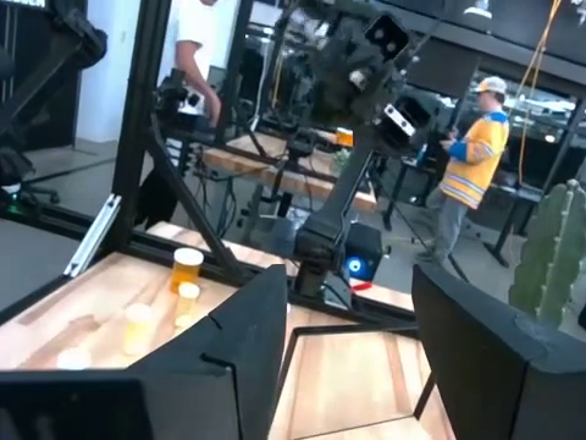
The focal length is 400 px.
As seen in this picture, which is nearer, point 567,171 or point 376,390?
point 376,390

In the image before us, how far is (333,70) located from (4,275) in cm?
215.8

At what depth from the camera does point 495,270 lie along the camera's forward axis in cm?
378.1

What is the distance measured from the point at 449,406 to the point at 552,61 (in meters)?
5.053

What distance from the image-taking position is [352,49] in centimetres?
36.5

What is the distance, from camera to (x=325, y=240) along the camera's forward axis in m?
0.681

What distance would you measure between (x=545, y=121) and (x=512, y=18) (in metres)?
1.148

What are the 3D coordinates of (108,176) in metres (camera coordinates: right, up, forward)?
(-1.565, 0.370, 3.465)

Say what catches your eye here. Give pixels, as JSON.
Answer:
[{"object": "yellow vest", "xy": [479, 146]}]

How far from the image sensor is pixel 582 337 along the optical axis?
2883mm

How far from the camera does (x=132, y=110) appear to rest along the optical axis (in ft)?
2.143

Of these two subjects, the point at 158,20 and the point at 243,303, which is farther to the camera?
the point at 158,20

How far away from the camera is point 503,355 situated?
64 mm

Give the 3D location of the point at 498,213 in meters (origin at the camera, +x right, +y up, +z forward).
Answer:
(2.319, 0.076, 4.277)

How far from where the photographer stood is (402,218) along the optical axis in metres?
4.178

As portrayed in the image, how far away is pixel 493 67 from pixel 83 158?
14.030 feet

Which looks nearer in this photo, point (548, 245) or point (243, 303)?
point (243, 303)

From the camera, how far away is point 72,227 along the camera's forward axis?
74.2 cm
